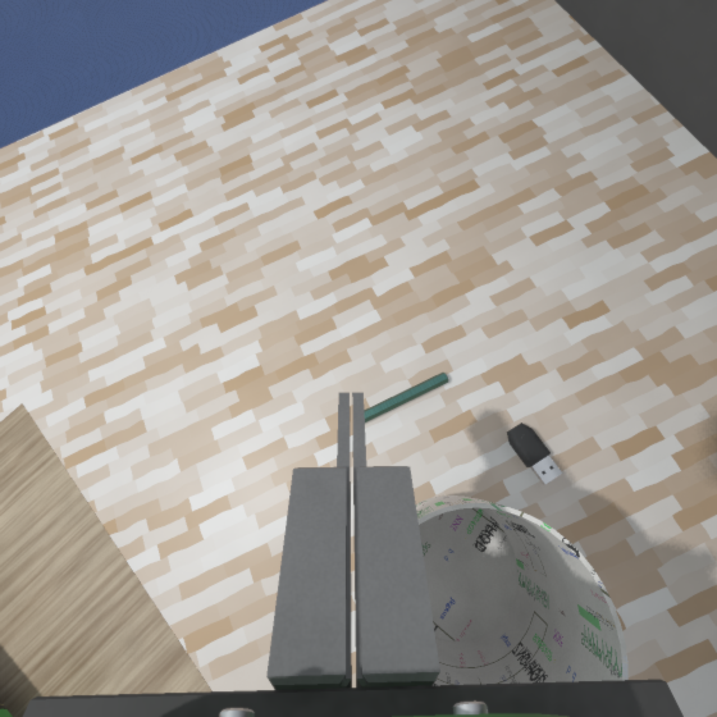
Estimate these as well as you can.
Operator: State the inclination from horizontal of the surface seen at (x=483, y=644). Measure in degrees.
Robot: 86 degrees.
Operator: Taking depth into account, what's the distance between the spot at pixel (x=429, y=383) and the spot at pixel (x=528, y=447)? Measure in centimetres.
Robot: 6.6 cm.
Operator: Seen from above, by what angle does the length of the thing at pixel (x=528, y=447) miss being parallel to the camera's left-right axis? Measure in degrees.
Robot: 59 degrees.
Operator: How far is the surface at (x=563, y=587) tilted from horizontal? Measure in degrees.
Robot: 89 degrees.
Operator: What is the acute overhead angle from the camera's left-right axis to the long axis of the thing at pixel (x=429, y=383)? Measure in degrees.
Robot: 25 degrees.
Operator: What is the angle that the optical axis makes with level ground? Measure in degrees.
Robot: 72 degrees.
